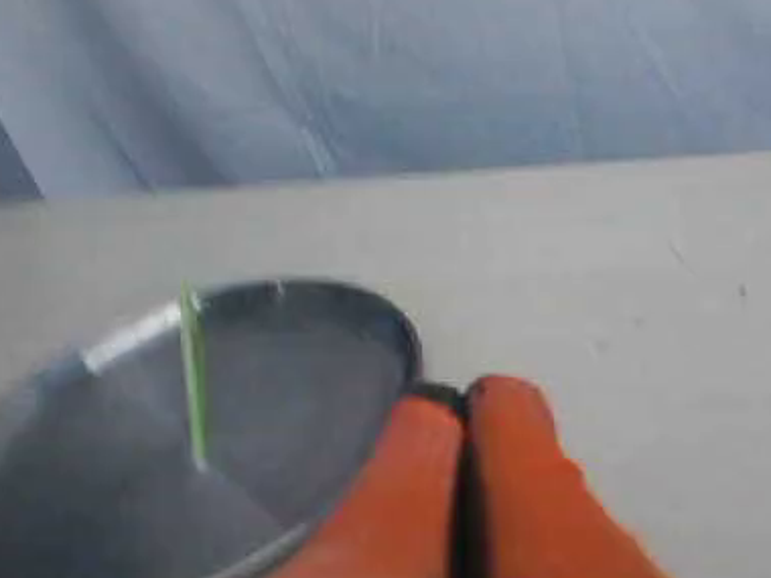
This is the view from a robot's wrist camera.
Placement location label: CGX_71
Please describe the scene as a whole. A dark grey, rounded metal dish rests on a pale, flat surface, with a slender green object in it. Two orange gripper fingers extend into view from the bottom of the image, near the rim of the dish. Behind the surface hangs a wrinkled, bluish-grey sheet of material.
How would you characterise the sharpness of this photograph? Blurry and low in detail.
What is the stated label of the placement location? CGX_71
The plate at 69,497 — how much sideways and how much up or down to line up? Left: 193 mm and down: 244 mm
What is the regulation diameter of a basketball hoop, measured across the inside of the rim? A regulation basketball hoop has an inside diameter of 18 inches, or about 46 centimetres.
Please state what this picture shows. The picture shows orange gripper fingers beside a dark grey, rounded metal dish that has a thin green object in it, on a pale surface.
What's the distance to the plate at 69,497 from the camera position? 497 mm
